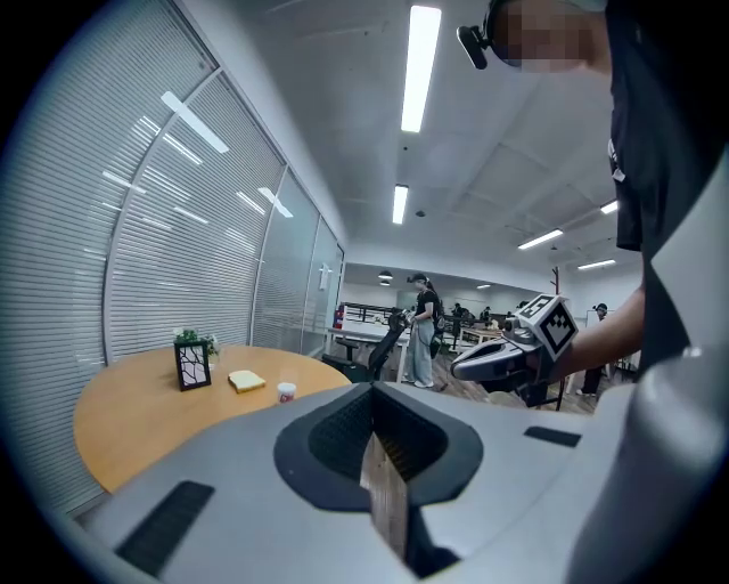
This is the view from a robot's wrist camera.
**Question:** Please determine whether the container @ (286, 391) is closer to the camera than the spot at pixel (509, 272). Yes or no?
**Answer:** yes

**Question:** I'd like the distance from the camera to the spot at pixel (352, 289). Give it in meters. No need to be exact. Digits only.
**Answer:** 4.93

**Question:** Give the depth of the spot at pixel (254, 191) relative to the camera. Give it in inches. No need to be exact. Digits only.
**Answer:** 46

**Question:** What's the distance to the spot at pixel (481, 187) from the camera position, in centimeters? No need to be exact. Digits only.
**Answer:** 272

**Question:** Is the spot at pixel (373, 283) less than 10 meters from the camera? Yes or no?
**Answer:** yes

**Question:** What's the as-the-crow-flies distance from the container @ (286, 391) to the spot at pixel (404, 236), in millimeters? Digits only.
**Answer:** 4348

